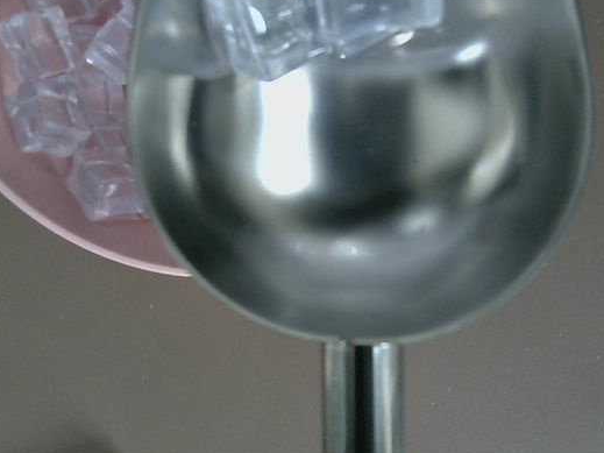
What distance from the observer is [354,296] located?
107 mm

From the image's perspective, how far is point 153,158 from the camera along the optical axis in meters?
0.111

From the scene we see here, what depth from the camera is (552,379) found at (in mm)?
278

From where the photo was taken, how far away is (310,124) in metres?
0.120

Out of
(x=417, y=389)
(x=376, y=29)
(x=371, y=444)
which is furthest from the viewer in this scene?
(x=417, y=389)

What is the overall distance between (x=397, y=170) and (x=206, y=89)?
45mm

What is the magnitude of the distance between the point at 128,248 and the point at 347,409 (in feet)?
0.410

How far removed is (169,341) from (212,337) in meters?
0.023

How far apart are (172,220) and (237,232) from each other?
0.045ft

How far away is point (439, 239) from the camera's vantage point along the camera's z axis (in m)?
0.113

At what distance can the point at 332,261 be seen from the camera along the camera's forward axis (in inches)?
4.40

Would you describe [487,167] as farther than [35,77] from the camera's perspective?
No

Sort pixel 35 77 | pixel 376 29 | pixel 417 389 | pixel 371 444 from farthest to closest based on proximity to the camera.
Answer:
pixel 417 389, pixel 35 77, pixel 376 29, pixel 371 444

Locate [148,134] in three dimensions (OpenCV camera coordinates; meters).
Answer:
(-0.032, -0.019, 0.112)

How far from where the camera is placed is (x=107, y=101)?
222mm

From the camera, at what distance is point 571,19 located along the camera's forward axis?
4.90 inches

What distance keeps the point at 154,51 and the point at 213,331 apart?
0.647 feet

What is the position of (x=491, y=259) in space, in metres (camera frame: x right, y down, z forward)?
(0.039, 0.007, 0.109)

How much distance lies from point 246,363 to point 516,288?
203mm

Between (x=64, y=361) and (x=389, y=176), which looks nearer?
(x=389, y=176)

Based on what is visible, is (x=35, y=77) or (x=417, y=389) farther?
(x=417, y=389)

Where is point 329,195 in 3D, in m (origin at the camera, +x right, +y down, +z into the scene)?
(0.006, -0.007, 0.117)

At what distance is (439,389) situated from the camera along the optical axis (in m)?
0.281
